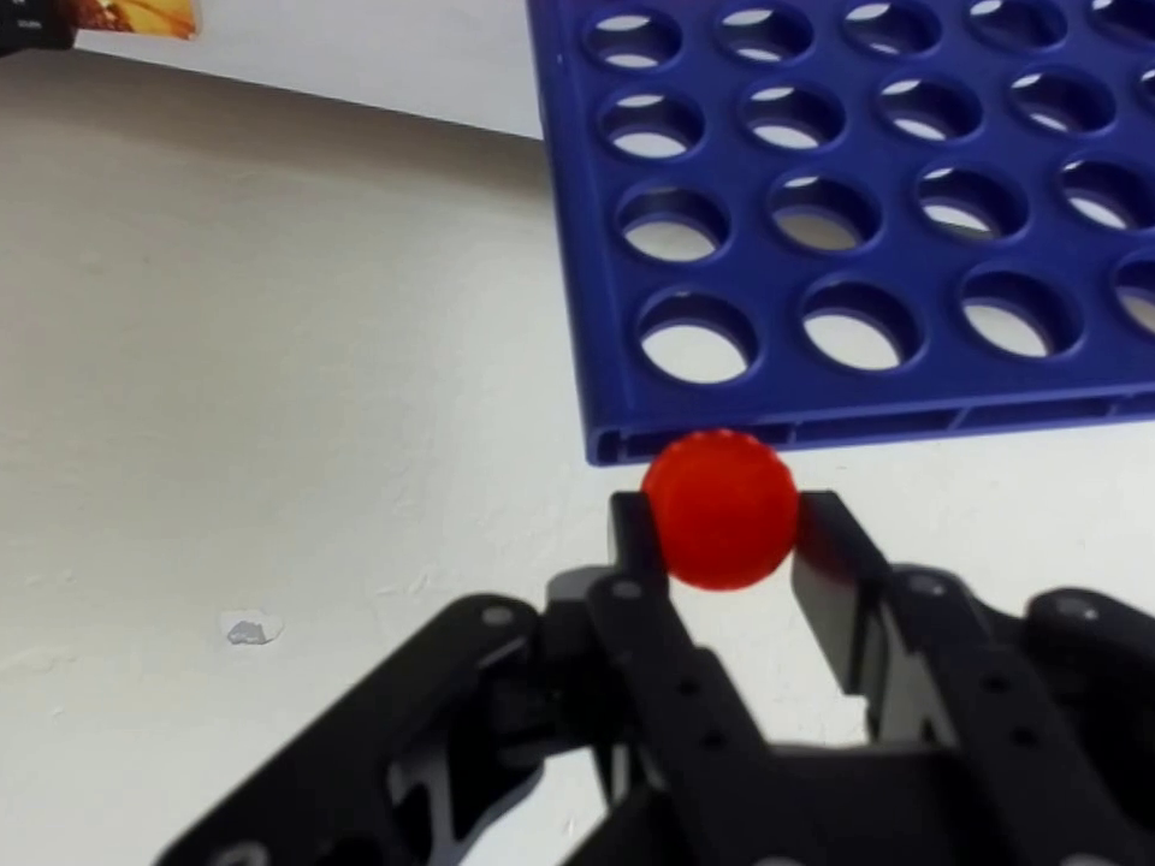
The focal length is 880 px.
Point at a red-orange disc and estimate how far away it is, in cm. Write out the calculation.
Location: (717, 485)
Endpoints: (701, 432), (749, 585)
Span in pixels = √((749 − 701)² + (585 − 432)²) = 160 px
Physical span ≈ 3.0 cm
Distance = focal length × physical span / span in pixels = 880 × 3.0 / 160 = 16.5 cm
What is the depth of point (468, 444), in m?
0.372
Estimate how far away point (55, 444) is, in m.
0.320
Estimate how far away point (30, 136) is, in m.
0.364
